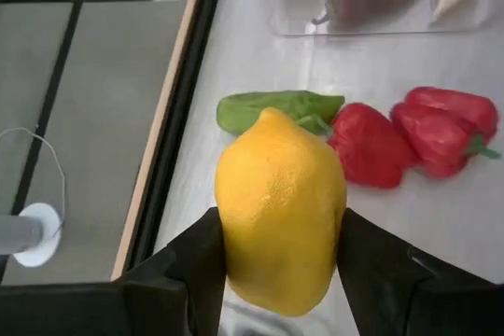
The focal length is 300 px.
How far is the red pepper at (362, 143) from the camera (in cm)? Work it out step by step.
Physical size ≈ 7.6 cm
Opposite edges: (338, 114), (397, 185)
Apparent size = sqrt((397 - 338)^2 + (185 - 114)^2) = 92 px
Distance = focal length * physical size / apparent size = 300 * 7.6 / 92 = 24.8 cm
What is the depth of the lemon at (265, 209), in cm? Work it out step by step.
Physical size ≈ 3.9 cm
Opposite edges: (217, 201), (340, 222)
Apparent size = sqrt((340 - 217)^2 + (222 - 201)^2) = 125 px
Distance = focal length * physical size / apparent size = 300 * 3.9 / 125 = 9.4 cm
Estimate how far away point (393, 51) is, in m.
0.307
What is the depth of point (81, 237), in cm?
140.6
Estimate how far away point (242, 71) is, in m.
0.350
